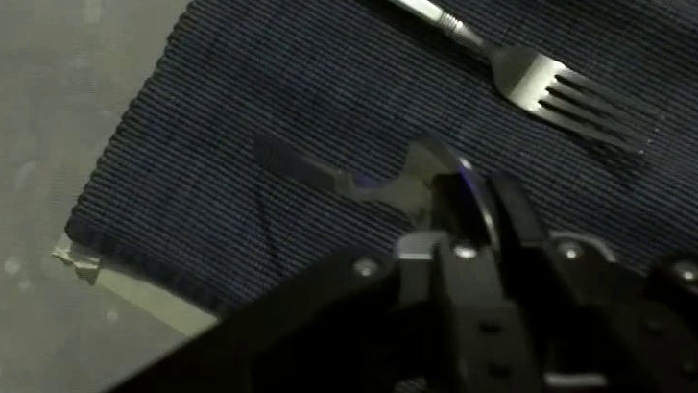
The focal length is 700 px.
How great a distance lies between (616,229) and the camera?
294 mm

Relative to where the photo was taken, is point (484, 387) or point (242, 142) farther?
point (242, 142)

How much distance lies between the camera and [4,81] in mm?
332

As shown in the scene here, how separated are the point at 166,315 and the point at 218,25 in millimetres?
133

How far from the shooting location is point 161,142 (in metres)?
0.32

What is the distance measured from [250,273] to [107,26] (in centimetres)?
13.5

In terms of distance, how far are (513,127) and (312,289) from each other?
0.687ft

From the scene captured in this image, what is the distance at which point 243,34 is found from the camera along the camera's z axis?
319mm

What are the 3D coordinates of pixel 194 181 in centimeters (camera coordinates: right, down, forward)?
(-6.9, -0.7, 31.7)

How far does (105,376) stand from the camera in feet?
1.04

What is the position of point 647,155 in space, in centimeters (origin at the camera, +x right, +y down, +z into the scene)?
(12.5, -1.7, 29.4)

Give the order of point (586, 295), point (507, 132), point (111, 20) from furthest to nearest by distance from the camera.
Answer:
point (111, 20) → point (507, 132) → point (586, 295)

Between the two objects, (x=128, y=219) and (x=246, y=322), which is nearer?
(x=246, y=322)

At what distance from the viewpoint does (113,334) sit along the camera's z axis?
31.9cm

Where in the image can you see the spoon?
(399, 191)

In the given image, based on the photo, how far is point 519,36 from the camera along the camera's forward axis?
310mm

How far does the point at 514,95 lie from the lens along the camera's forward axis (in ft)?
1.00

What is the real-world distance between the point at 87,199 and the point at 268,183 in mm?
82
